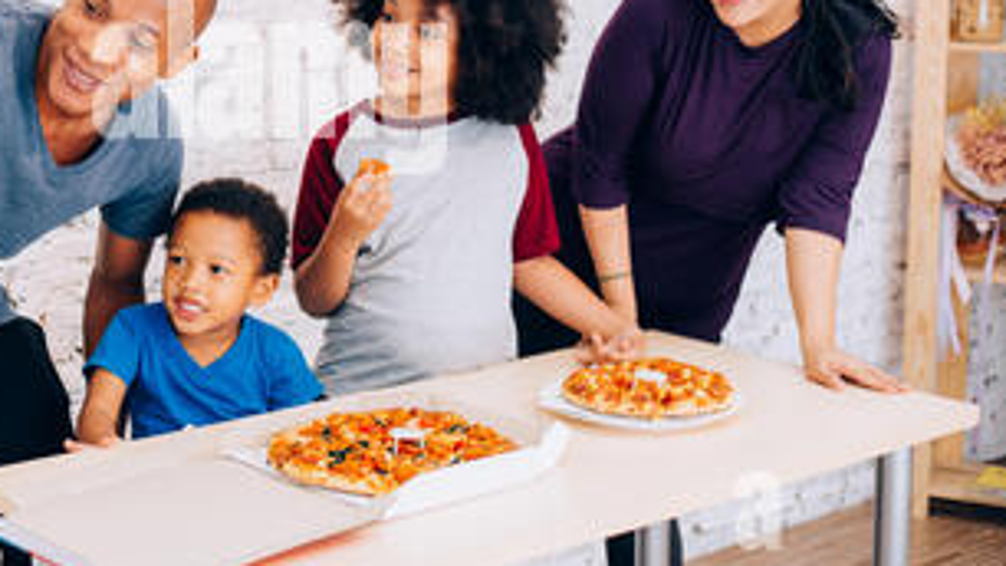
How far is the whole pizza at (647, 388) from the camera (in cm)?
207.2
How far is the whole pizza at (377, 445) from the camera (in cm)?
186.8
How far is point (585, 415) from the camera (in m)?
2.045
